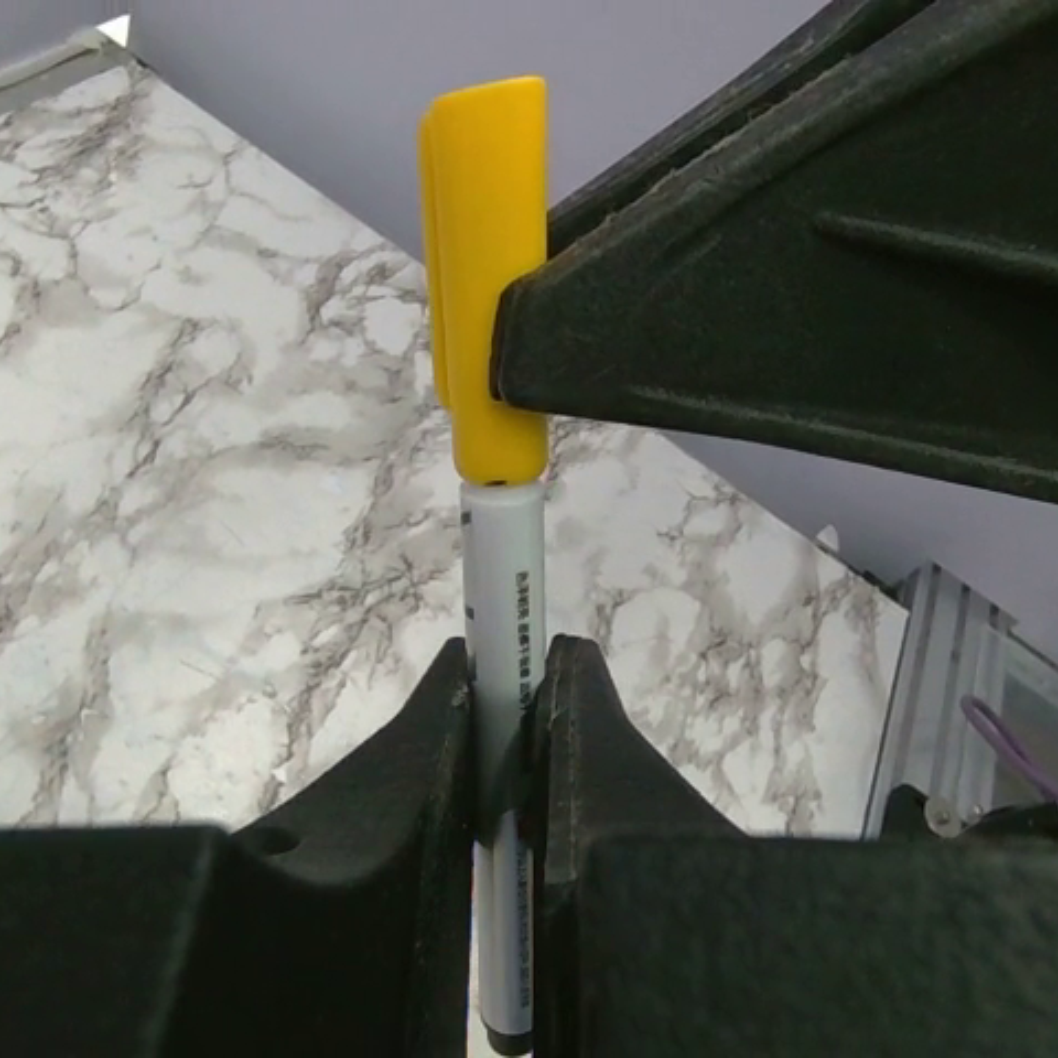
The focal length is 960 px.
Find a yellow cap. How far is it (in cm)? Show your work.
Pixel: (483, 126)
Edges: (482, 87), (484, 484)
Size in the image = √((484 - 482)² + (484 - 87)²) = 397 px
True size ≈ 4.0 cm
Distance from the camera = focal length × true size / size in the image = 960 × 4.0 / 397 = 9.7 cm
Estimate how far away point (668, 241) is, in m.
0.095
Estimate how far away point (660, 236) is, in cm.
9.5
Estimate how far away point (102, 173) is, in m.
0.614
